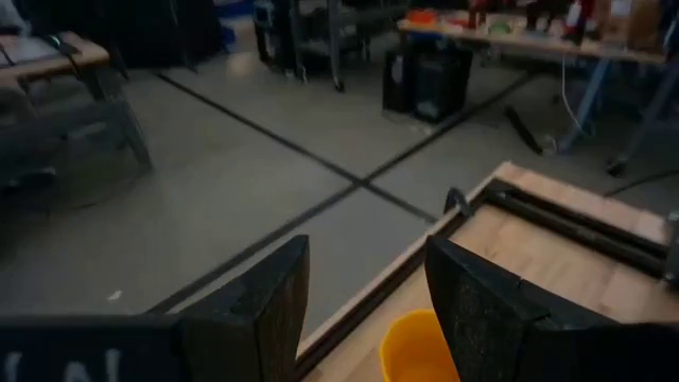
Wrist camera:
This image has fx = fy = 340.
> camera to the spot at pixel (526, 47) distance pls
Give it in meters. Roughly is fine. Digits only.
2.5
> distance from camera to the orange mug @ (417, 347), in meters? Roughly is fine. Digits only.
0.3
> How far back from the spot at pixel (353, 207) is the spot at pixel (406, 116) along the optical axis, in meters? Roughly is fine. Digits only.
1.1
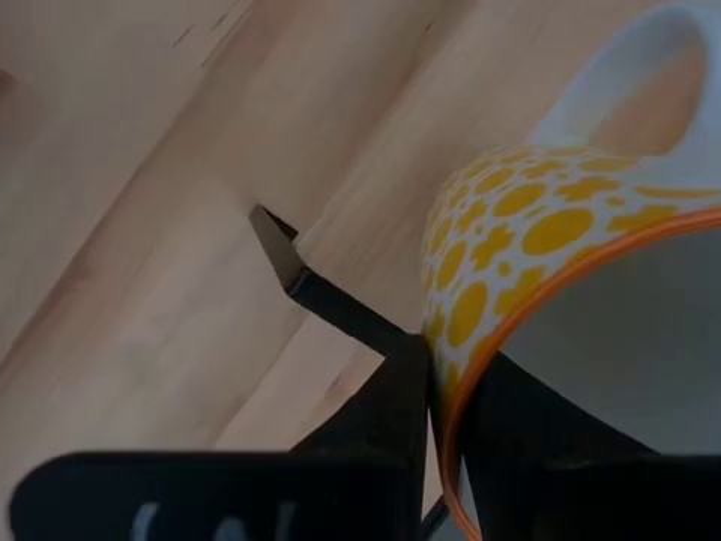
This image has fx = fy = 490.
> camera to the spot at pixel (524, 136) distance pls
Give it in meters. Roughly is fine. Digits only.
0.2
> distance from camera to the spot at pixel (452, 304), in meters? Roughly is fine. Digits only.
0.1
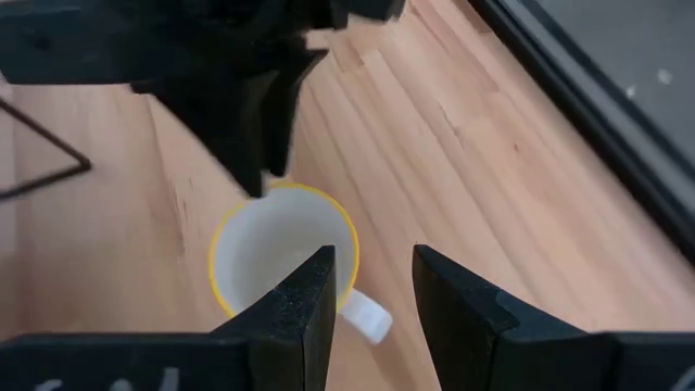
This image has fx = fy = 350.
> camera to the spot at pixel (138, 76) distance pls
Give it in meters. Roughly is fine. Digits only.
0.1
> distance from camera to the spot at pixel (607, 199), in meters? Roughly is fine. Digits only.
0.3
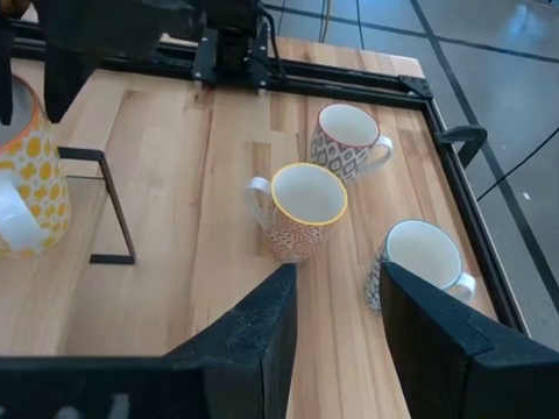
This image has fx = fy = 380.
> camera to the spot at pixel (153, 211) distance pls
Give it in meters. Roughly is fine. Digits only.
0.5
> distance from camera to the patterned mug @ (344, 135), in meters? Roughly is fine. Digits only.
0.5
